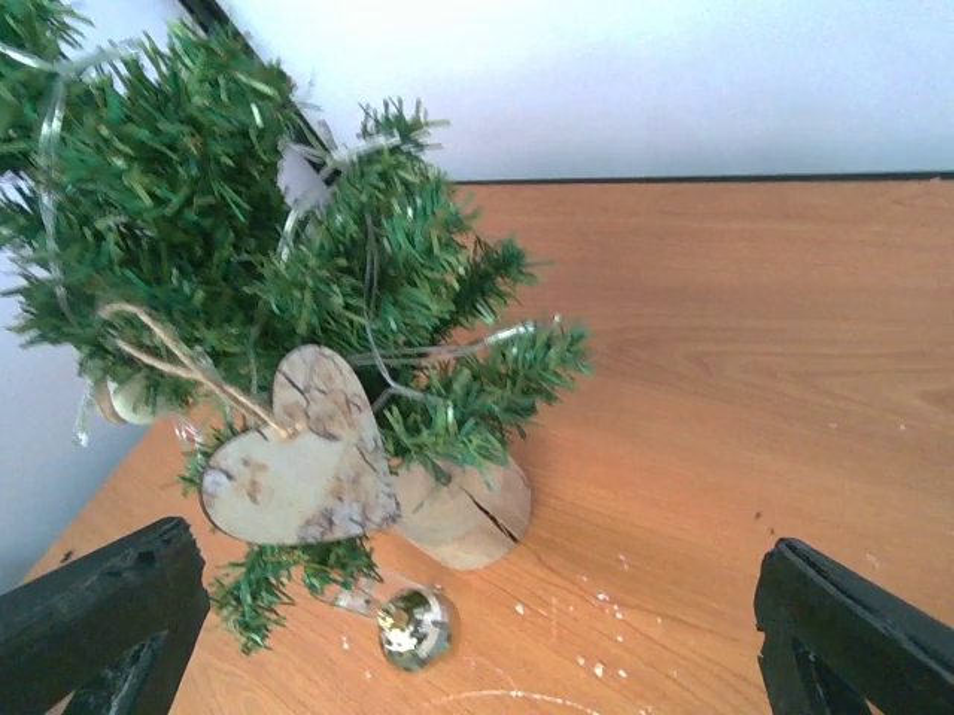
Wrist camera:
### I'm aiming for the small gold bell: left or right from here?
left

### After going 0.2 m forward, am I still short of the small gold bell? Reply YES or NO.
NO

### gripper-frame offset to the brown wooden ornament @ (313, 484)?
0.062 m to the left / 0.067 m down / 0.096 m forward

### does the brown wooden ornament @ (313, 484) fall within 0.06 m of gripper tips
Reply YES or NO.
NO

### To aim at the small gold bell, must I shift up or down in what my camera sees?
down

